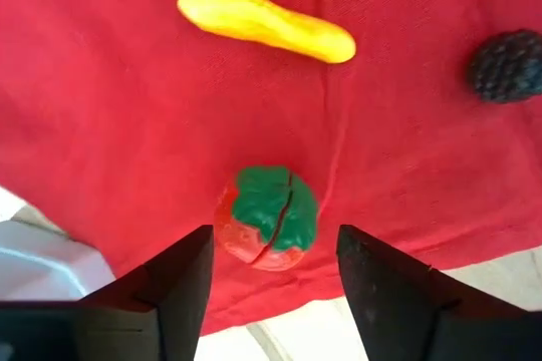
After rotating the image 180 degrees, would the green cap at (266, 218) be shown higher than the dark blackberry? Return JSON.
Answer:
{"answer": "yes"}
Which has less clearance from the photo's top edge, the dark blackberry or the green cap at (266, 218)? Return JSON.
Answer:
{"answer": "the dark blackberry"}
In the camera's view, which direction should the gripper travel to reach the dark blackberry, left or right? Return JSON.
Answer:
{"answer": "right"}
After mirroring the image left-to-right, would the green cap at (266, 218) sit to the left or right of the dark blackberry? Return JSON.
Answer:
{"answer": "right"}
